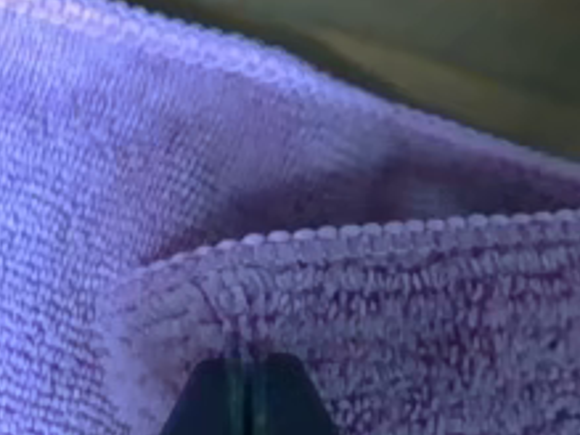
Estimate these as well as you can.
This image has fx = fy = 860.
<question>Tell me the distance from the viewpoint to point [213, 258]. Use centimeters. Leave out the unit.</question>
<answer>12.0</answer>
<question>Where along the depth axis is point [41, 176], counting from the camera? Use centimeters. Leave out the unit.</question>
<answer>12.4</answer>
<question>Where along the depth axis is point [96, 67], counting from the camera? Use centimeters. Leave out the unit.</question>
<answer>12.5</answer>
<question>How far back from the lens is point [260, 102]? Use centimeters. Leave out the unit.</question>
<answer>12.8</answer>
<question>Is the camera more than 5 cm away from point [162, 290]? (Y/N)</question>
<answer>Y.</answer>
